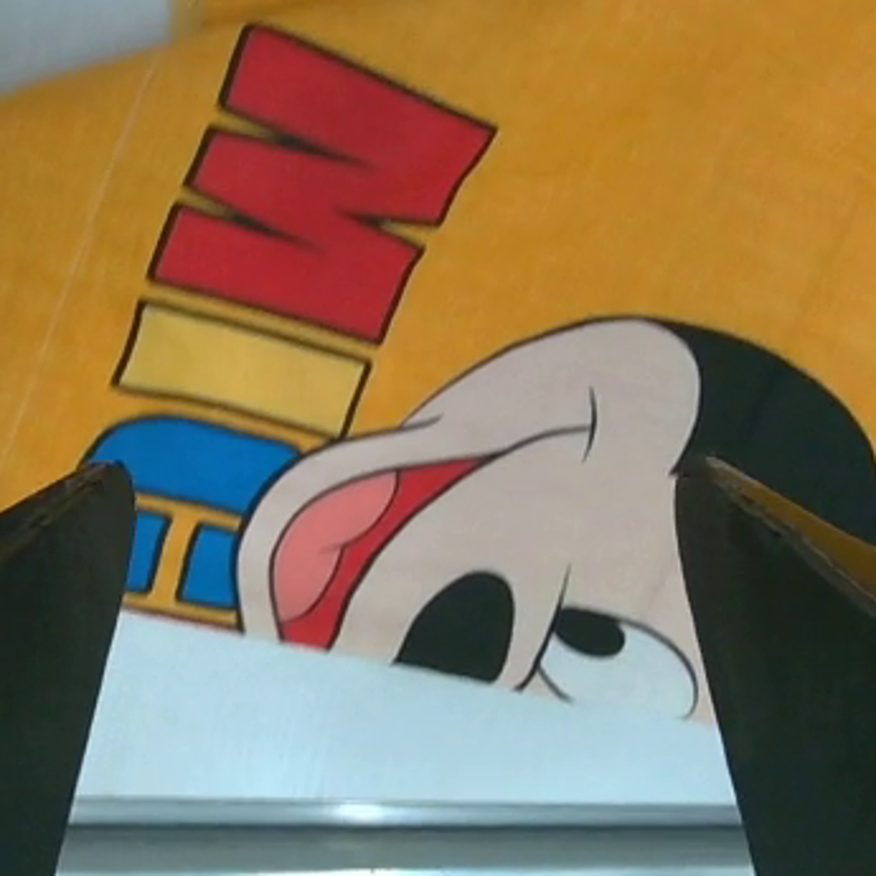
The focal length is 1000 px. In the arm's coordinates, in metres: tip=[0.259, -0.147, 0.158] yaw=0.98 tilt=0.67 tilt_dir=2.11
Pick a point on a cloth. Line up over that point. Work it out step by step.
Cloth: at (643, 110)
Spot straight below the gripper: (245, 298)
Error right in the picture ≈ 0.122 m
Error up in the picture ≈ 0.049 m
Picture right, in the arm's axes = (cos(yaw), sin(yaw)) = (cos(0.98), sin(0.98)) = (0.557, 0.830)
Picture up, in the arm's axes = (-sin(yaw), cos(yaw)) = (-0.830, 0.557)
Move = error right × picture right + error up × picture up = 0.122 × (0.557, 0.830) + 0.049 × (-0.830, 0.557) = (0.027, 0.129) m
Target = tip + move = (0.259, -0.147) + (0.027, 0.129) = (0.286, -0.018) m
Length of the move = √(0.027² + 0.129²) = 0.132 m
Lined up before the move (within 0.02 m)? 0.132 ≥ 0.02, so no
